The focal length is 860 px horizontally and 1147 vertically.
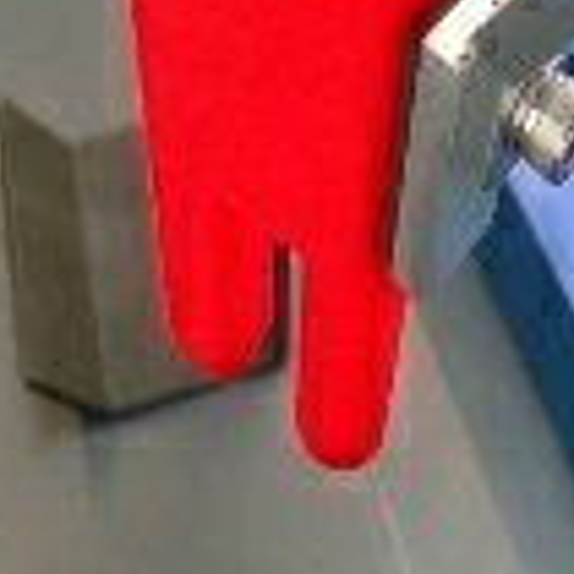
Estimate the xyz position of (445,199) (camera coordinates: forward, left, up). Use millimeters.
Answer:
(120, -22, 9)

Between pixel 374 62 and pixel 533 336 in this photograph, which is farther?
pixel 533 336

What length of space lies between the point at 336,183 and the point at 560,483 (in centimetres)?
24.9

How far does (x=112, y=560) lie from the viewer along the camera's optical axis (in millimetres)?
328

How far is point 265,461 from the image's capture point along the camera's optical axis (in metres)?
0.348

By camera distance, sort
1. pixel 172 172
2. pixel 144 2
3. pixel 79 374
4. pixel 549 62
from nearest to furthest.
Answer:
pixel 549 62
pixel 144 2
pixel 172 172
pixel 79 374

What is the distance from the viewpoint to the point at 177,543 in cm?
33.1

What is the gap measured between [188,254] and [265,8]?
55 millimetres

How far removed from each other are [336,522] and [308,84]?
0.233m

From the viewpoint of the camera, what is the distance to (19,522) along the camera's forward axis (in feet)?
1.097

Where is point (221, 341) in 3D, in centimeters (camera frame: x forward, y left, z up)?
(18.1, 1.4, -0.9)

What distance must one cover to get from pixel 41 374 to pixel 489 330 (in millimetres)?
192

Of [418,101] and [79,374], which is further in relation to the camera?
[79,374]

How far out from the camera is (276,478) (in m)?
0.345

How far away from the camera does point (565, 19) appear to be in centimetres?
10.3

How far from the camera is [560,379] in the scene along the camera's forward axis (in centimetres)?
34.4

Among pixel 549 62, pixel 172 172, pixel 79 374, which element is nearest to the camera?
pixel 549 62

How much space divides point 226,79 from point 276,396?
9.35 inches

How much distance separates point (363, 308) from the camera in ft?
0.483

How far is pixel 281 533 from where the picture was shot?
0.334m

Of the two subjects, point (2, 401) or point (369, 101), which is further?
point (2, 401)

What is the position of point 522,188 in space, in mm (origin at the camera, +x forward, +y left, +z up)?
(350, -96, 30)

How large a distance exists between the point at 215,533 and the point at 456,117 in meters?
0.246
